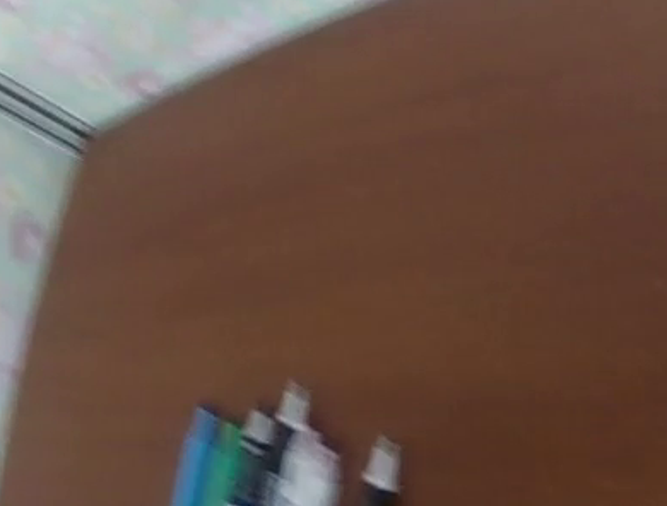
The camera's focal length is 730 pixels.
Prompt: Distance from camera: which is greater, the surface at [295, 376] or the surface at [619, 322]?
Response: The surface at [295, 376].

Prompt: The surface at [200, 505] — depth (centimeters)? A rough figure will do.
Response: Around 45 centimetres.

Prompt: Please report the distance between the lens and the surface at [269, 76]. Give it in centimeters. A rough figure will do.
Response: Around 62 centimetres.

